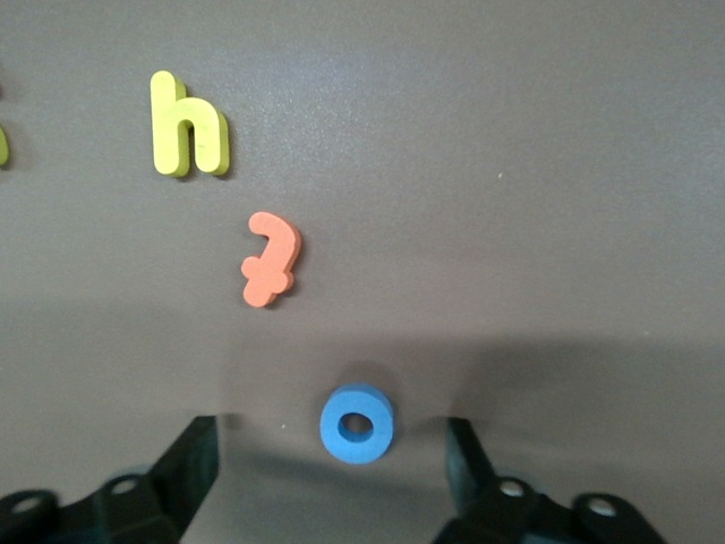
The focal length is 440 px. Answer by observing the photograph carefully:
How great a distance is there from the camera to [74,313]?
16.0cm

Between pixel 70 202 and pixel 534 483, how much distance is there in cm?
19.0

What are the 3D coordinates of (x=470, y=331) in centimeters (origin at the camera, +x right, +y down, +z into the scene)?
(3.5, 1.9, 14.6)

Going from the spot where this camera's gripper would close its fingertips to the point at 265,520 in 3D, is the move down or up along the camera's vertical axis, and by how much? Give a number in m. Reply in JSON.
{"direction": "down", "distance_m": 0.030}

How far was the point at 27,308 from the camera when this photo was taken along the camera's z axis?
162 mm

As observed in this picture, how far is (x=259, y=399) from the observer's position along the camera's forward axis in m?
0.15

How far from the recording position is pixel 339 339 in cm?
15.0

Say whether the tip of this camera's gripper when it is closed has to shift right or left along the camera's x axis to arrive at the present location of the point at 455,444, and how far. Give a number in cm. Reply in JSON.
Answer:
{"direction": "right", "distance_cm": 3.9}

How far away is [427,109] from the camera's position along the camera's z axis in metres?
0.14

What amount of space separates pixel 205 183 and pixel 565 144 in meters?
0.12

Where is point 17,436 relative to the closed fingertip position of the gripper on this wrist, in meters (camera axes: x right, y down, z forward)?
(-0.121, 0.002, 0.001)

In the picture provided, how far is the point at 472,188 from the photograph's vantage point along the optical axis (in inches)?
5.63

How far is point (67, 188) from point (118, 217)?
0.073 feet

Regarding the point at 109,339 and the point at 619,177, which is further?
the point at 109,339

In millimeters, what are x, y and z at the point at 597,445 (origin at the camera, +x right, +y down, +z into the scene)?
(77, 57, 144)

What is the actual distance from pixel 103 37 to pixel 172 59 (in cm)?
2.7

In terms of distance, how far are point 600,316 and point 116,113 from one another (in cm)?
17.9

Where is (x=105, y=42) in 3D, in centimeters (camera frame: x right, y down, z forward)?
(-9.1, -8.1, 15.3)

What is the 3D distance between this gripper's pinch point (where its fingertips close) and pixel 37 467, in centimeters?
11.5

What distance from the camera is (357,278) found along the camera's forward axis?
0.15 m

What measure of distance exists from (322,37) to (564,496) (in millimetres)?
174

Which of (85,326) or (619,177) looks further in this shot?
(85,326)

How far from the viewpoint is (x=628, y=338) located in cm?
14.1

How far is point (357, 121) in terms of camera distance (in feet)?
0.48
